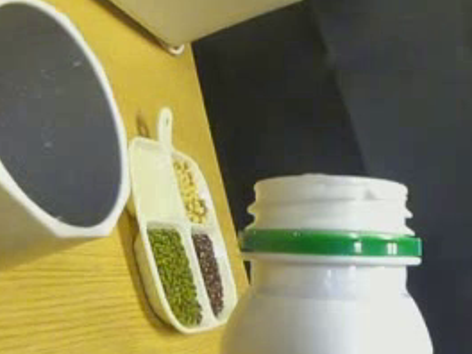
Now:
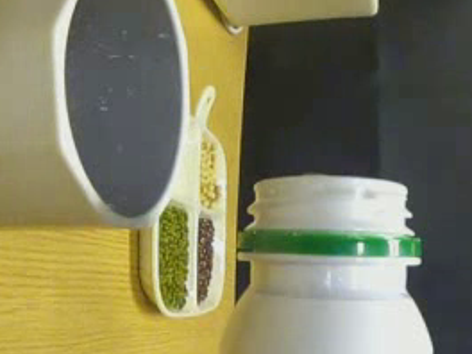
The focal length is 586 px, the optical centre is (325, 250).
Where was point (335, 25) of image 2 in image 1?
[269, 19]
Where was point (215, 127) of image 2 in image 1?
[183, 146]
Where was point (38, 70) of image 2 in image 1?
out of view
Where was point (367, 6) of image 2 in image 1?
out of view
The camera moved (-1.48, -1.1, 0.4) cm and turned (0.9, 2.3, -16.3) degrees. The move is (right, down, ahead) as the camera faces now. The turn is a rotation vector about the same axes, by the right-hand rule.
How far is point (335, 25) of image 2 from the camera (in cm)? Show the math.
Same point in image 1: (269, 19)
Lens distortion: too large to triangulate
Depth ≈ 73.4 cm
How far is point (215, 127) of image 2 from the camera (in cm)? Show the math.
Same point in image 1: (183, 146)
Lens distortion: too large to triangulate
Depth ≈ 49.7 cm
